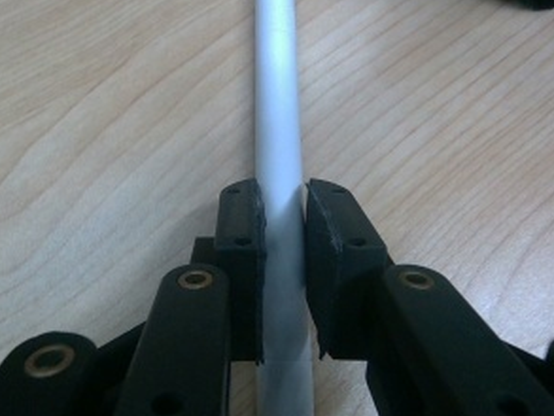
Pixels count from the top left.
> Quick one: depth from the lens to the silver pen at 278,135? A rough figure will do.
4 in
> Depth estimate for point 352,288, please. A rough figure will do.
3 in
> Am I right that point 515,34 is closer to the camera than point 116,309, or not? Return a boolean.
false
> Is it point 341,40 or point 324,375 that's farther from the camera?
point 341,40
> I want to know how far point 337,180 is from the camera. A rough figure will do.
5 in
